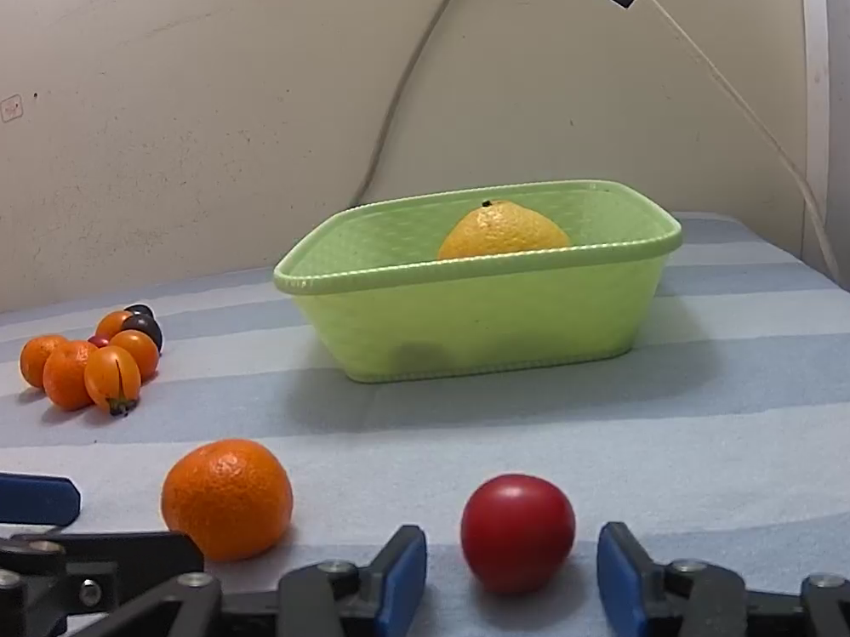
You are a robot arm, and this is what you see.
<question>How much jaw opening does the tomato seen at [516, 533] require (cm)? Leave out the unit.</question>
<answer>2.6</answer>
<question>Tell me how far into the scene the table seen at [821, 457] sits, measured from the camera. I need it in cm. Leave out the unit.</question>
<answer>19.1</answer>
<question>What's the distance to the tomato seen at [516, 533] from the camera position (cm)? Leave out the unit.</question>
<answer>13.4</answer>
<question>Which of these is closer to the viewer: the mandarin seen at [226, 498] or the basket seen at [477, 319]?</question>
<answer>mandarin</answer>
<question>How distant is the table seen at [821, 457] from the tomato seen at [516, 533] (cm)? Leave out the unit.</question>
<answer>11.6</answer>
